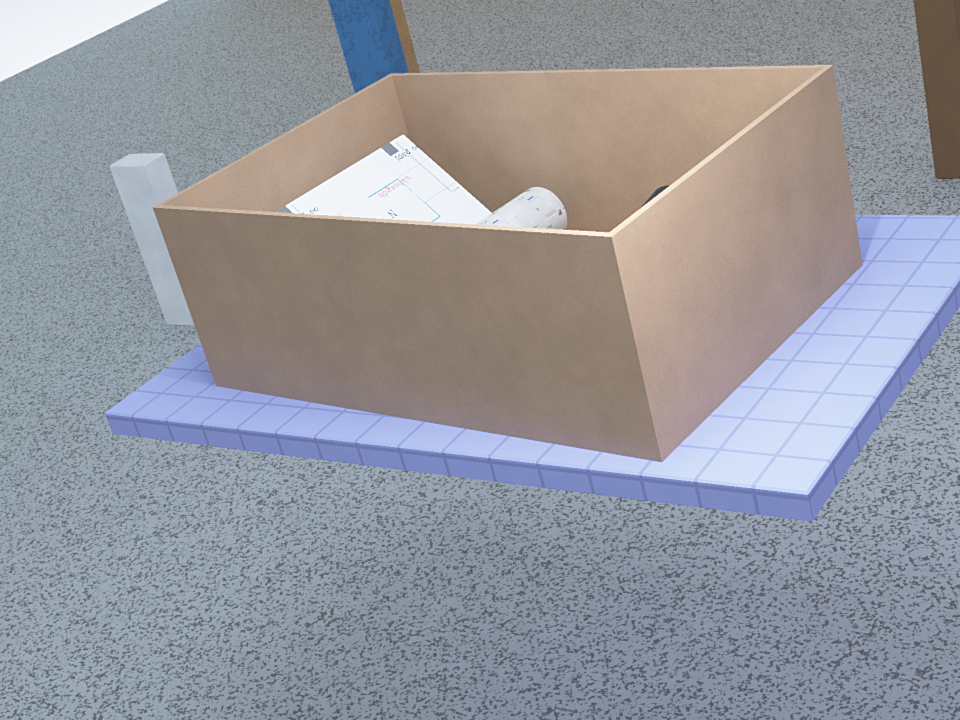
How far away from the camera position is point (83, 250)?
437.4 cm

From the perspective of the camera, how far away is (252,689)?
2317 mm

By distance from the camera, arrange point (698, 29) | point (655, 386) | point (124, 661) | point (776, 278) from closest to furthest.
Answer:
point (655, 386) → point (776, 278) → point (124, 661) → point (698, 29)

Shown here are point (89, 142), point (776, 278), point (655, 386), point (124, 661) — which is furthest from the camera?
point (89, 142)

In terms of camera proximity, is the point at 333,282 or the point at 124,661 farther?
the point at 124,661

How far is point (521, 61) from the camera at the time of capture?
501.9 cm

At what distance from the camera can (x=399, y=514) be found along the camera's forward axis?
2.666 meters

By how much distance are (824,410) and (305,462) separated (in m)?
1.648

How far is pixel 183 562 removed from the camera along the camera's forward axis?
2.698 m

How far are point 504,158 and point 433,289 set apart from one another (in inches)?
17.91

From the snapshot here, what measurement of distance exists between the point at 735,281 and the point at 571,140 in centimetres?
41.1

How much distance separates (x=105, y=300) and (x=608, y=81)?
2.494 metres

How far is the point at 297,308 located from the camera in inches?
63.38

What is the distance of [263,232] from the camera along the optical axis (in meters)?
1.583

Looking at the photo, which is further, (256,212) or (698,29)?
(698,29)

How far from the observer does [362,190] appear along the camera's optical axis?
5.849 ft

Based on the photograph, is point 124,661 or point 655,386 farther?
point 124,661

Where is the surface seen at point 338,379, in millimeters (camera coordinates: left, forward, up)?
(146, 1626, -20)

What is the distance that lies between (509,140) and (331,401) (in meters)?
0.415

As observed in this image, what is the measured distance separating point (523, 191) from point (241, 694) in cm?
90.7

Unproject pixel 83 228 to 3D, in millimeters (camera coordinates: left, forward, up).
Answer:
(1148, 4558, 381)

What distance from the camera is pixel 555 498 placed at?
2590 mm

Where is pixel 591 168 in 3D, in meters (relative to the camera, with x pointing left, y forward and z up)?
(-0.128, 1.804, 0.219)
